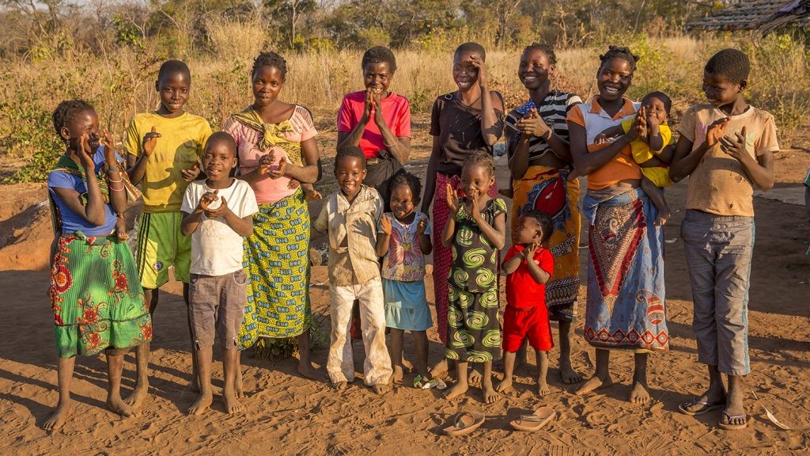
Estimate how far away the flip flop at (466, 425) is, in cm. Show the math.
Opposite edges: (444, 433), (482, 414)
Real size ≈ 21.1 cm
Size in pixels = sqrt((482 - 444)^2 + (433 - 414)^2) = 42 px
Focal length ≈ 710 px
Distance = focal length * real size / size in pixels = 710 * 21.1 / 42 = 356.7 cm
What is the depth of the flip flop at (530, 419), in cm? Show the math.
Opposite edges: (513, 429), (555, 410)
Real size ≈ 22.4 cm
Size in pixels = sqrt((555 - 513)^2 + (429 - 410)^2) = 46 px
Distance = focal length * real size / size in pixels = 710 * 22.4 / 46 = 345.7 cm
